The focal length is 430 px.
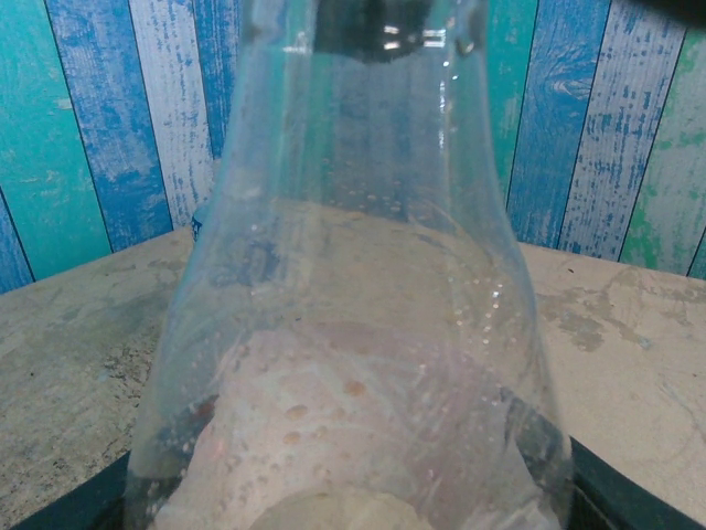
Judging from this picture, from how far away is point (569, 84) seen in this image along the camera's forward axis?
0.551 metres

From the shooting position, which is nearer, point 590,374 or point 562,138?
point 590,374

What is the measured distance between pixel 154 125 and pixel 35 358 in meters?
0.347

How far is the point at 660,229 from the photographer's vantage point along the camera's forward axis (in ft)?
1.834

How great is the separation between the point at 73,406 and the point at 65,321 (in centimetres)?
13.0

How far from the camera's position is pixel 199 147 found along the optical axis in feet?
2.120

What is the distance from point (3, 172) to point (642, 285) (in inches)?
27.86

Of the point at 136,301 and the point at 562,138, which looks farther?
the point at 562,138

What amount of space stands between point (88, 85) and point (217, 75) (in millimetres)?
199

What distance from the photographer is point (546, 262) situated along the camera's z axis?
0.541 meters

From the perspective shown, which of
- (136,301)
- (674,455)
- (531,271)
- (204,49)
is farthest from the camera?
(204,49)

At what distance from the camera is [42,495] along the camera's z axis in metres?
0.246

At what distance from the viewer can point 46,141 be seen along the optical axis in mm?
472

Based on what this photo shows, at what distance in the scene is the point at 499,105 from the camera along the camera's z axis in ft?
1.984

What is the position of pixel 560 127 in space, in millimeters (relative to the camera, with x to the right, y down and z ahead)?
(277, -185, 575)

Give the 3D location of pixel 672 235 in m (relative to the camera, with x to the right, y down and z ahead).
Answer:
(0.413, -0.039, 0.554)

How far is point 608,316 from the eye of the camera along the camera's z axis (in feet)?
1.408

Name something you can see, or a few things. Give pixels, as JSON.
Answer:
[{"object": "clear bottle", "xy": [353, 332]}]
